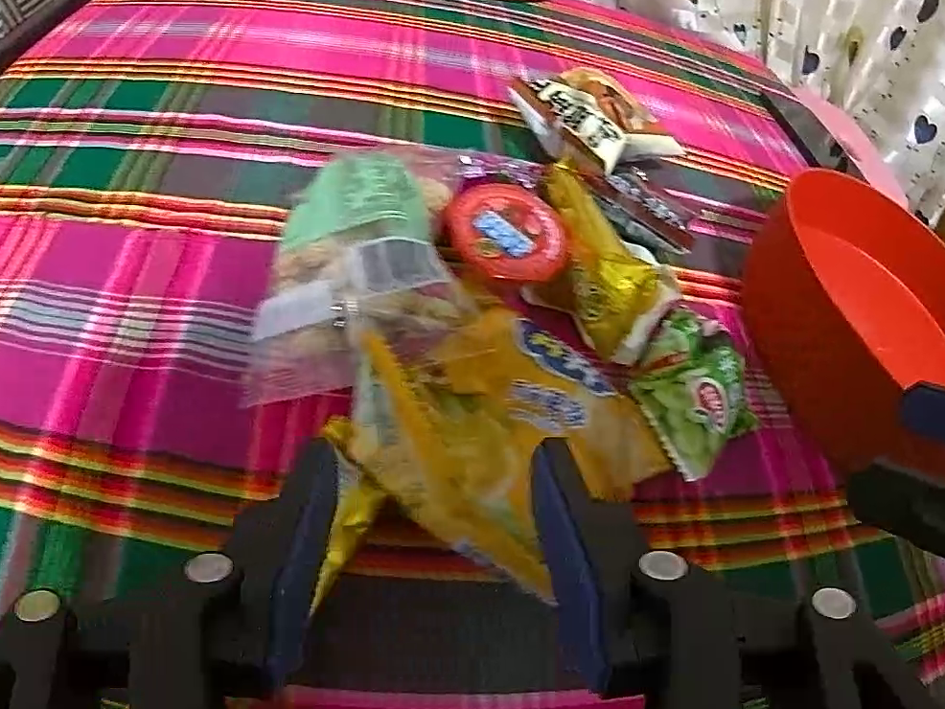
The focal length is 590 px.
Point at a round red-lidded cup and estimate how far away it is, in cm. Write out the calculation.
Position in the image: (504, 230)
Opposite edges: (463, 193), (552, 276)
Apparent span = sqrt((552 - 463)^2 + (276 - 193)^2) = 122 px
Physical span: about 4.7 cm
Depth = focal length * physical span / apparent span = 590 * 4.7 / 122 = 22.7 cm
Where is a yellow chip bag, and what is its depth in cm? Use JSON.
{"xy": [445, 433], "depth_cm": 16.7}
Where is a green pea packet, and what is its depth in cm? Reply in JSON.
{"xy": [690, 373], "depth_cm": 19.9}
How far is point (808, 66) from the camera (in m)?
0.730
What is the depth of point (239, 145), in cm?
29.4
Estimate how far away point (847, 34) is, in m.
0.678
